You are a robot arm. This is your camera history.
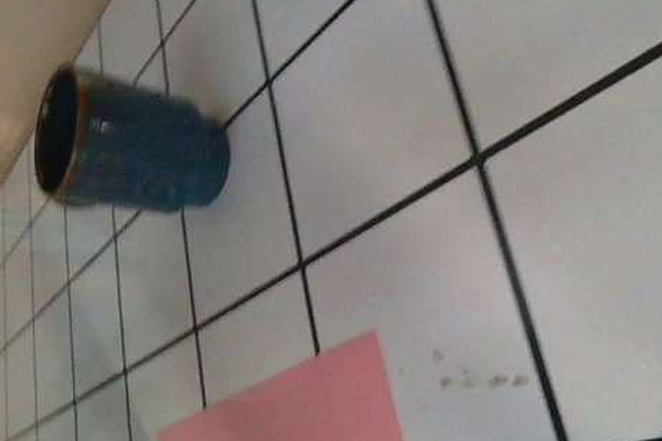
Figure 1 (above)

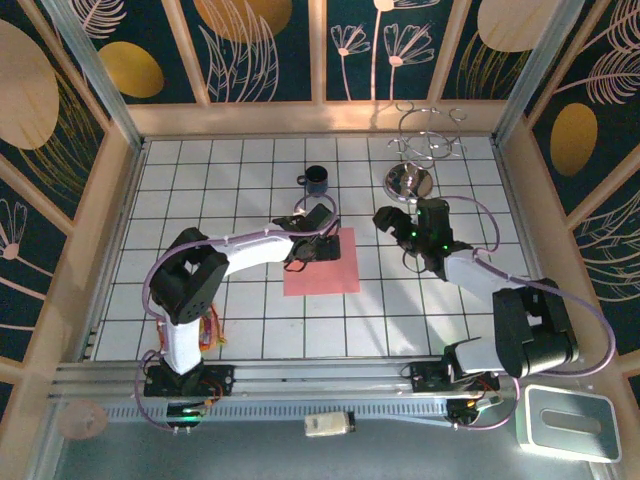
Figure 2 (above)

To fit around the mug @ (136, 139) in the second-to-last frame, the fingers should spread 2.4 inches.
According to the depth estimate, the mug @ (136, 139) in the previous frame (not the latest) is 10.4 inches from the camera.
